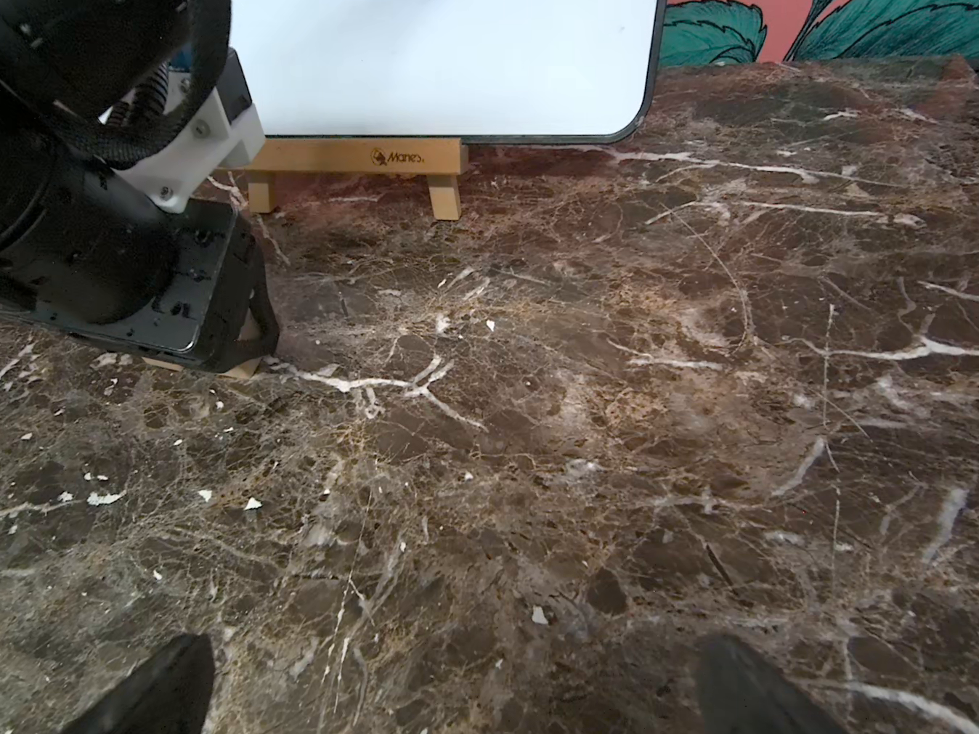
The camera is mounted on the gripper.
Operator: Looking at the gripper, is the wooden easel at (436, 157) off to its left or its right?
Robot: Left for the wooden easel at (436, 157).
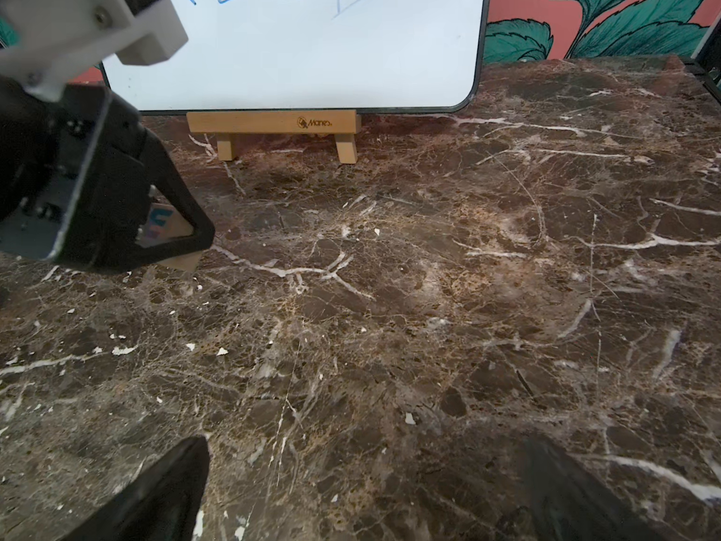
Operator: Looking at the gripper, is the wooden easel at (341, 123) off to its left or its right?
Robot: Left for the wooden easel at (341, 123).
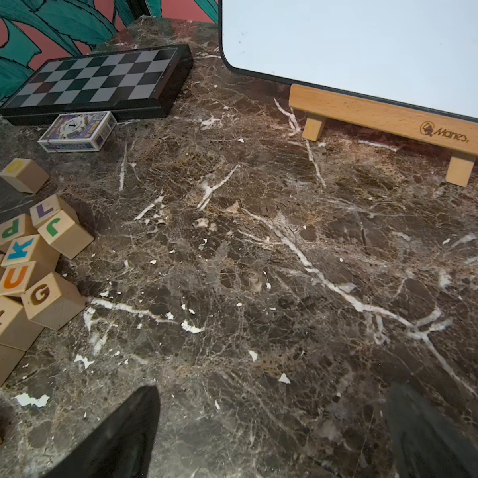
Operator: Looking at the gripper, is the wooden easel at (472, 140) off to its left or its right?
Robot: Right for the wooden easel at (472, 140).
